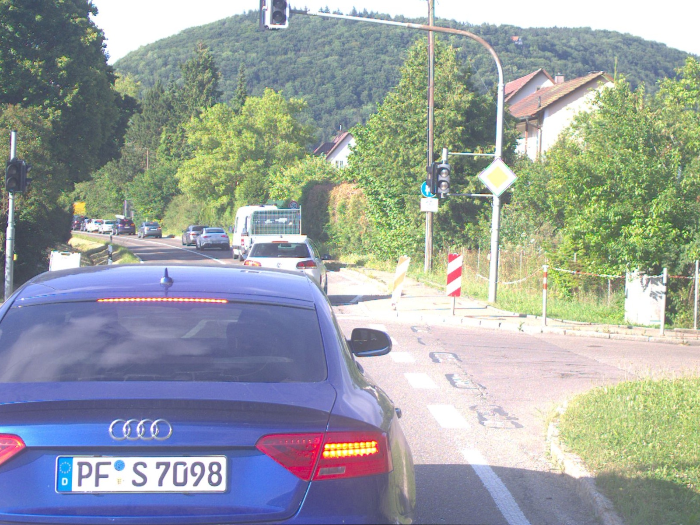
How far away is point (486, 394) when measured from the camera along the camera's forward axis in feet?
47.6

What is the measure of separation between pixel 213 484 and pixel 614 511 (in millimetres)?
4102

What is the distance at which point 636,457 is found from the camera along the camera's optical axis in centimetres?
948

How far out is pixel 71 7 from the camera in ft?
233

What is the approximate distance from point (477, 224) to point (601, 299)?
20397 millimetres

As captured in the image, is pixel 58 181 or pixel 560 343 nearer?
pixel 560 343

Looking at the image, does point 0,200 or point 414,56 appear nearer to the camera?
point 0,200

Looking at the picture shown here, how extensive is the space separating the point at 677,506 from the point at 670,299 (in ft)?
65.6

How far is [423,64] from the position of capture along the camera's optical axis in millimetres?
54380

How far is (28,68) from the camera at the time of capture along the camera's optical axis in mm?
69083

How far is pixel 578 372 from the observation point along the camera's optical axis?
1770cm

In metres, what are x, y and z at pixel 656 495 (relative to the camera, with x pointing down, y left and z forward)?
(1.29, -1.70, 8.32)

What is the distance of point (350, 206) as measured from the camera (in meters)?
73.0

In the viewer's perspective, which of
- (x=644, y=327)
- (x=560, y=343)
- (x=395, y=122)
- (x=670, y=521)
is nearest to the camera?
(x=670, y=521)

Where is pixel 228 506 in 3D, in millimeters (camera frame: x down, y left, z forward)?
(759, 381, 4697)

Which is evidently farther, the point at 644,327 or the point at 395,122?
the point at 395,122

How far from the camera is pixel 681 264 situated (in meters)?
27.3

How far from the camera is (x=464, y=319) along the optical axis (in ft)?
86.7

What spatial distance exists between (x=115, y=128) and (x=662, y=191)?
49.7 meters

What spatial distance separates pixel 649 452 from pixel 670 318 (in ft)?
60.0

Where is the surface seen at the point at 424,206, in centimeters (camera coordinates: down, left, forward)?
(-200, -269, 5402)

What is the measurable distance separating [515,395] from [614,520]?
6522mm

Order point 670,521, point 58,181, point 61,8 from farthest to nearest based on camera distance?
point 61,8
point 58,181
point 670,521
